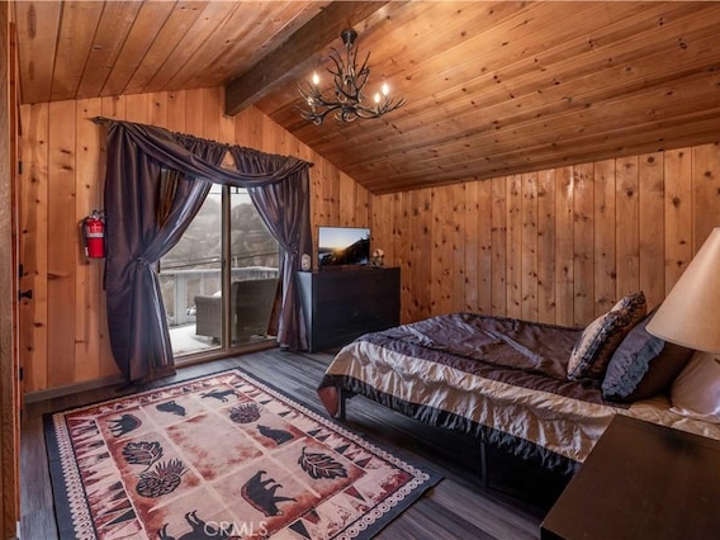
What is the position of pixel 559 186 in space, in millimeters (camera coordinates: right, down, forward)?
(2020, -838, 3646)

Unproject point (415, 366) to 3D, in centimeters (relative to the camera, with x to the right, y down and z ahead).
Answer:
(33, 57, 215)

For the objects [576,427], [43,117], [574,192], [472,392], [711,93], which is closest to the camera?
[576,427]

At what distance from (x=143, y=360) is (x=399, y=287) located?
309 centimetres

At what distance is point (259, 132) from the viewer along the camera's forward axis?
4188 millimetres

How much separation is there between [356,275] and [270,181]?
145 cm

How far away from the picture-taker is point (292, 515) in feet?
5.54

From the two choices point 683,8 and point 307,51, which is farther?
point 307,51

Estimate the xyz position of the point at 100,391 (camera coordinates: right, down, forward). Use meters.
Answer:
(-2.17, 1.02, 3.17)

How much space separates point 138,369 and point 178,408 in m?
0.72

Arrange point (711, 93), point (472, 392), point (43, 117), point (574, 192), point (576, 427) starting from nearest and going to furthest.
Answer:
point (576, 427), point (472, 392), point (711, 93), point (43, 117), point (574, 192)

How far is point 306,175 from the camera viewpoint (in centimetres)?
442

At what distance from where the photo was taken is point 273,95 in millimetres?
3881

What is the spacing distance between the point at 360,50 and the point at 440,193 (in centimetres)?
210

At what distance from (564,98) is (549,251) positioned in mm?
1524

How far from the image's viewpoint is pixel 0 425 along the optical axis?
1.16 metres

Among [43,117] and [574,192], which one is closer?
[43,117]

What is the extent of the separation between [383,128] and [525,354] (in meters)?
2.70

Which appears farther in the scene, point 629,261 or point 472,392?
point 629,261

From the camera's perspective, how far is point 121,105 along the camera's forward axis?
329 cm

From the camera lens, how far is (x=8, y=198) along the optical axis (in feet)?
3.86

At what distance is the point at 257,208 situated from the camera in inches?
161

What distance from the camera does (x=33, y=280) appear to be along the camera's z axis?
2.97 meters
